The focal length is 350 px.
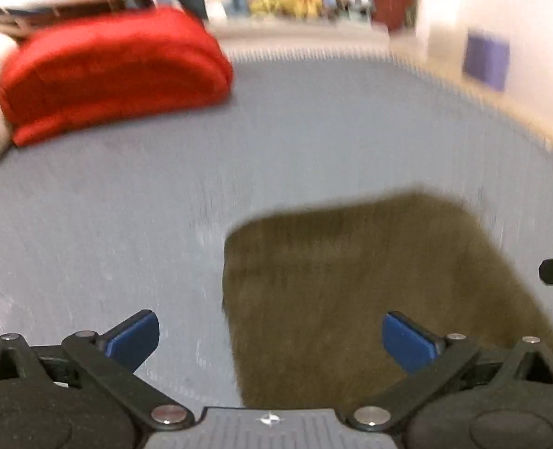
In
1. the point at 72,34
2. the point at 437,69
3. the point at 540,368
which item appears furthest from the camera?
the point at 437,69

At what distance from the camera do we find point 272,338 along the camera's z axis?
0.266 metres

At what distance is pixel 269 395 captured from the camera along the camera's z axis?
0.227 meters

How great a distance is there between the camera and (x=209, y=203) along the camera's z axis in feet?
1.754

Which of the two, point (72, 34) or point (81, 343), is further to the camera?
point (72, 34)

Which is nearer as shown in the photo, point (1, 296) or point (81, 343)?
point (81, 343)

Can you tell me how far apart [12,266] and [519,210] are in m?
0.882

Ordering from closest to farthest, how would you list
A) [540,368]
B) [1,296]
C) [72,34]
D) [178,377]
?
[540,368] < [178,377] < [1,296] < [72,34]

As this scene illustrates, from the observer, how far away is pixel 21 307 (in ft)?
1.145

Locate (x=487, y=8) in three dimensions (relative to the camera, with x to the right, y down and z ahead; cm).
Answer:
(100.9, -103.6, 116.0)

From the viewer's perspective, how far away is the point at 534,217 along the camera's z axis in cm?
52.3

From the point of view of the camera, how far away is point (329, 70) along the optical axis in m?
1.217

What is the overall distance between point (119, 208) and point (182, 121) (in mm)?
362

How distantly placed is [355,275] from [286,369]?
0.411ft

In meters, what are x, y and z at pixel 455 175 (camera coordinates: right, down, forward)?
(0.366, -0.102, 0.631)

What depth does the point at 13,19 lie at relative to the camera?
57.5 cm

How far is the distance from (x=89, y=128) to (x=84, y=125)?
0.017 m

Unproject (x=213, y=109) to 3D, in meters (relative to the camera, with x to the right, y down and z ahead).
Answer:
(-0.165, -0.303, 0.861)

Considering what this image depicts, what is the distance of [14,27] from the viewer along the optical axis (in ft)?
1.950

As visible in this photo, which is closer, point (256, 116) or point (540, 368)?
point (540, 368)

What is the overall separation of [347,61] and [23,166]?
1289 mm

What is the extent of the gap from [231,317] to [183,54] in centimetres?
67.7

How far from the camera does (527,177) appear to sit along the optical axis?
0.639 m
